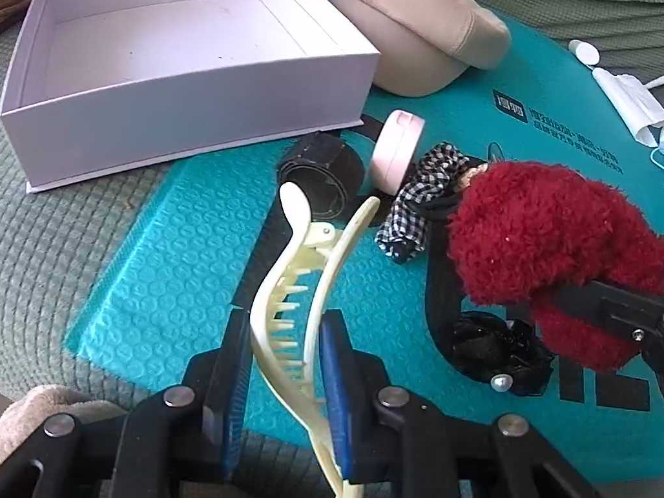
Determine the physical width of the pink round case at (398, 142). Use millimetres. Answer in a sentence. For the pink round case at (398, 142), the width is 25 mm.
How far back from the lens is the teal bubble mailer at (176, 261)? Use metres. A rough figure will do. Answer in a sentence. The range from the camera to the teal bubble mailer at (176, 261) is 0.22 m.
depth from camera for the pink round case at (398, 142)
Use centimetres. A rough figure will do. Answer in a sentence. Seen from the camera, the pink round case at (398, 142) lies at a depth of 24 cm.
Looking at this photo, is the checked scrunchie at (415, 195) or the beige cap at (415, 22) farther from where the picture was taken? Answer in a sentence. Out of the checked scrunchie at (415, 195) and the beige cap at (415, 22), the one further from the camera is the beige cap.
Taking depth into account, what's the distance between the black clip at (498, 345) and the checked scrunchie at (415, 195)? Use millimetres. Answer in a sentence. A straight line from the black clip at (498, 345) to the checked scrunchie at (415, 195) would be 106 mm long.
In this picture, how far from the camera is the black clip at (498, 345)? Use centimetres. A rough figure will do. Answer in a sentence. In this image, the depth of the black clip at (498, 345) is roughly 19 cm.
